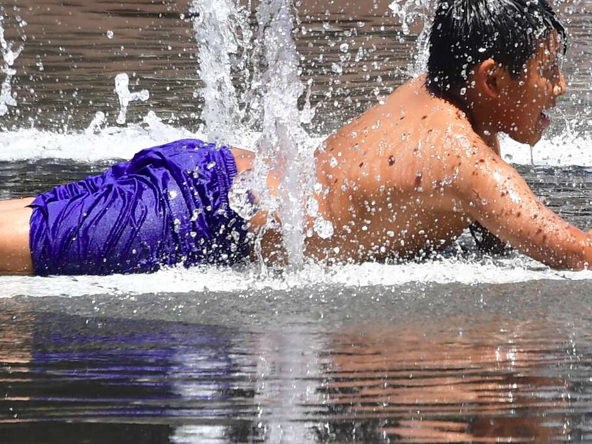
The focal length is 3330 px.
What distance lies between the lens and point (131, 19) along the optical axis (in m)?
20.5

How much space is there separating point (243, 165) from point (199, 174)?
203mm

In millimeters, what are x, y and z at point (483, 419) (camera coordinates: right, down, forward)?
(400, 421, 7131)

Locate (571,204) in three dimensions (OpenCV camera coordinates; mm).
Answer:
(949, -59, 11505)

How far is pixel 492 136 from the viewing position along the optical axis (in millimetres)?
9278

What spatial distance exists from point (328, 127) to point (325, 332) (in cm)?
604

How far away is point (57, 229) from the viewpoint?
9500 millimetres

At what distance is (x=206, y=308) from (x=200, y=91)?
23.1 feet

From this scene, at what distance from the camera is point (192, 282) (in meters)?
9.51

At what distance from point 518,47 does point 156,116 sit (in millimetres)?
6225

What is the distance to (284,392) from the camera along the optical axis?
24.9 ft

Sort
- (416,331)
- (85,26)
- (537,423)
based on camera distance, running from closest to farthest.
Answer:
(537,423)
(416,331)
(85,26)

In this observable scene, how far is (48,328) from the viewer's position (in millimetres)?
8745

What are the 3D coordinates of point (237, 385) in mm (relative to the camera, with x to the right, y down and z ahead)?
(-136, 377, 7703)

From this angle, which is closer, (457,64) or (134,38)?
(457,64)

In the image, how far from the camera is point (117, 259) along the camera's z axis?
9584 millimetres

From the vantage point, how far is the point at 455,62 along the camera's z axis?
29.5 ft

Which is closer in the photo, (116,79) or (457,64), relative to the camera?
(457,64)

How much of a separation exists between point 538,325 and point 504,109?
0.69 meters

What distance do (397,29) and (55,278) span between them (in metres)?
9.80

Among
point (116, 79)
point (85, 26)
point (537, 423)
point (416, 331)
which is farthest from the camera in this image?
point (85, 26)

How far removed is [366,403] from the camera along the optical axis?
7.38 m

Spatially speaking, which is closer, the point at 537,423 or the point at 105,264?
the point at 537,423
